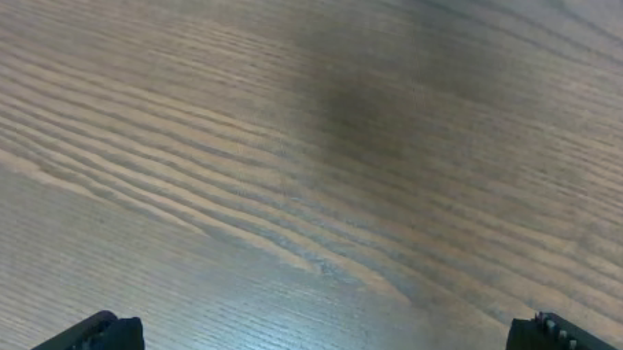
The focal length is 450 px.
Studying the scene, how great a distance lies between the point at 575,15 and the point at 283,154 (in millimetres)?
227

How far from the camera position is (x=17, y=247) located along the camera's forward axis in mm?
300

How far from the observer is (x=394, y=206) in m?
0.290

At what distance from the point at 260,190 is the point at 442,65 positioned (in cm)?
15.2

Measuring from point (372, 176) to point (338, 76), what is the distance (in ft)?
0.242

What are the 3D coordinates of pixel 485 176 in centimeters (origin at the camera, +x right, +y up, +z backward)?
(11.5, -0.1, -29.0)

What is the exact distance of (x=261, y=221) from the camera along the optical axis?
0.294 m

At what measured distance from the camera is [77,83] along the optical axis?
319 millimetres

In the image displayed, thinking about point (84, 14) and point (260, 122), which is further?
point (84, 14)

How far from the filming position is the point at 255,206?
296 millimetres

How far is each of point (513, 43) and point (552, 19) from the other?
3.3 cm

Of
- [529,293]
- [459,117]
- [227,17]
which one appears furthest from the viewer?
[227,17]

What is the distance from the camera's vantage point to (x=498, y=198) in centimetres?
28.7

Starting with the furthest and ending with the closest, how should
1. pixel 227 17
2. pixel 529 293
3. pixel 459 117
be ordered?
pixel 227 17 → pixel 459 117 → pixel 529 293

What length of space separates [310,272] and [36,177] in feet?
0.650

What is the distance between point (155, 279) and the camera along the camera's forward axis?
0.291 metres

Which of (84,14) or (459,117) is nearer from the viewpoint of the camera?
(459,117)

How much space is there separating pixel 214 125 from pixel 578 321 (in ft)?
0.878

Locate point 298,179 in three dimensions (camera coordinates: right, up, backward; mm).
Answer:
(-8, -3, -297)

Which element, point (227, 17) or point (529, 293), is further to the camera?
point (227, 17)

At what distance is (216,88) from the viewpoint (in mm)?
312

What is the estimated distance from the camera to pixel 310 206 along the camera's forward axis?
294 millimetres

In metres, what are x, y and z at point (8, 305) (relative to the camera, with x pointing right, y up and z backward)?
(-0.197, -0.085, -0.294)
